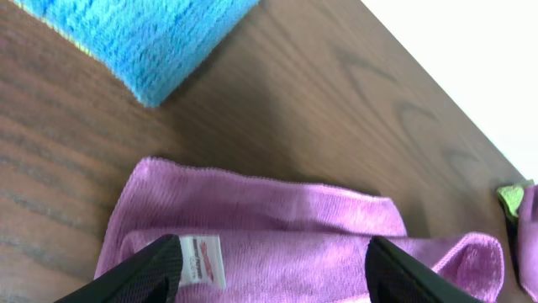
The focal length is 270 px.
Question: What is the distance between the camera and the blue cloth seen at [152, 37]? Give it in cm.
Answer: 11.3 centimetres

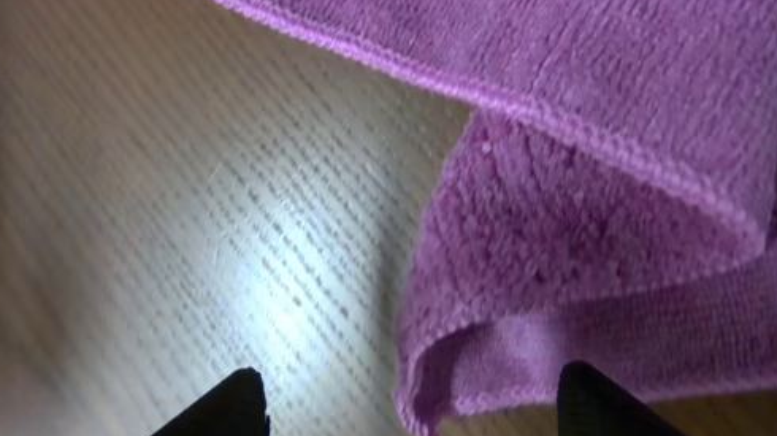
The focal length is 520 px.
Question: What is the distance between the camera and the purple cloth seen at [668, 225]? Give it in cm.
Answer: 9.4 centimetres

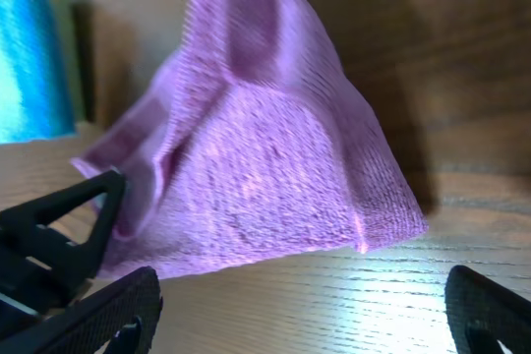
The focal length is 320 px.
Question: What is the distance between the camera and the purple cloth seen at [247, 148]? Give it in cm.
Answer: 18.7 centimetres

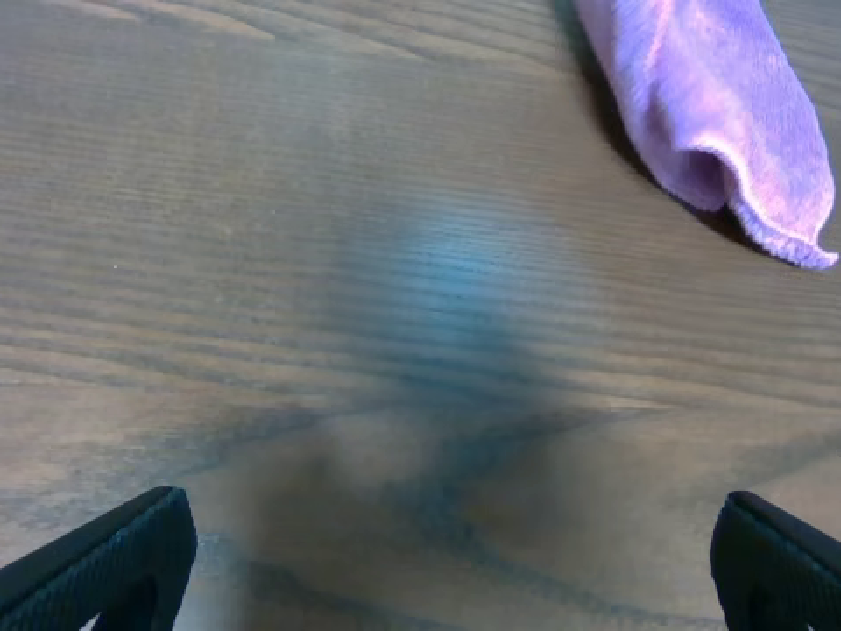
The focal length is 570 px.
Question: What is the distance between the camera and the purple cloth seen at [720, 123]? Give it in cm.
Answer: 26.0 centimetres

